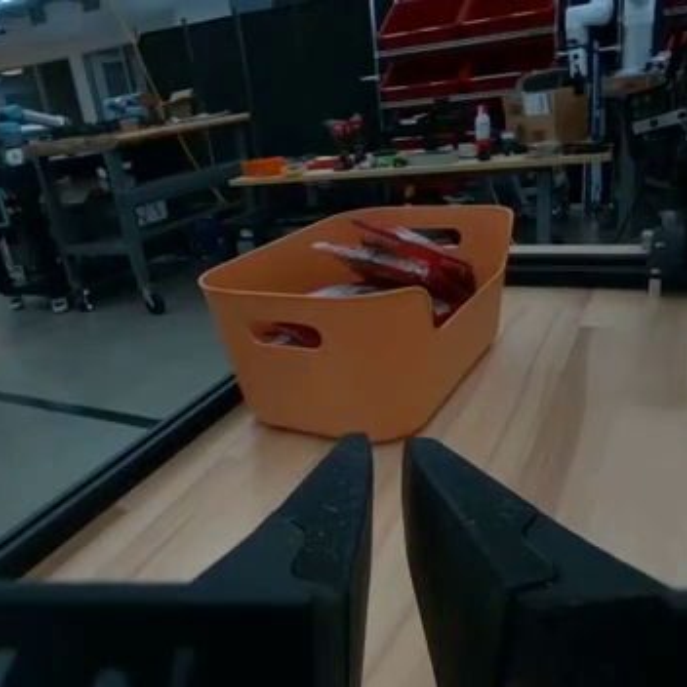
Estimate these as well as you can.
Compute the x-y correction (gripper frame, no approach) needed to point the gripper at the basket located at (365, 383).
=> 0.8 centimetres to the right, 11.2 centimetres down
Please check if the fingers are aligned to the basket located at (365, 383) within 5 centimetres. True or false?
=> False
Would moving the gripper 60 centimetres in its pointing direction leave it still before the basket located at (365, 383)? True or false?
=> False
